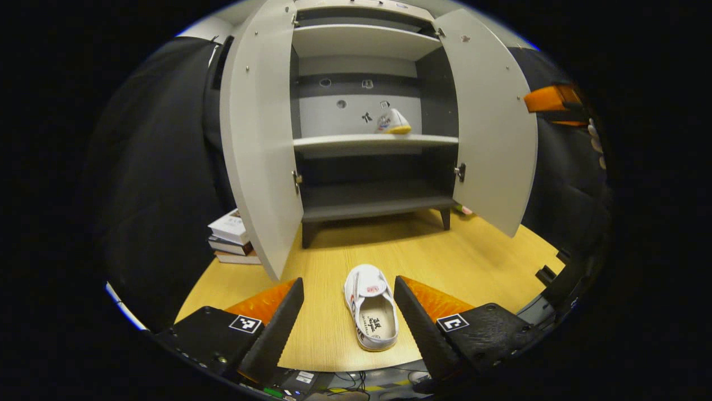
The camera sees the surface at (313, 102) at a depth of 57.9cm.
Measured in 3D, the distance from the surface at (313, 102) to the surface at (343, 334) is 78.8cm.
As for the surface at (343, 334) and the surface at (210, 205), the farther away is the surface at (210, 205).
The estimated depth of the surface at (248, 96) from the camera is 15.3cm.
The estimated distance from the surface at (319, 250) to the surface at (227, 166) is 39.2cm.
